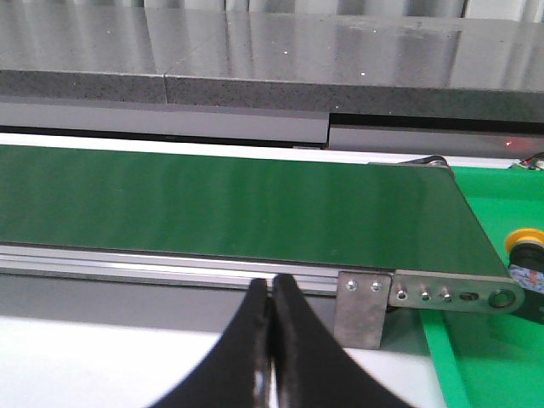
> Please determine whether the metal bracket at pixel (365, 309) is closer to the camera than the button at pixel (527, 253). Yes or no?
yes
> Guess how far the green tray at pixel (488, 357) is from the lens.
0.298 m
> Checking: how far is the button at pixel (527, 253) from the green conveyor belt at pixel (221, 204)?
0.258 m
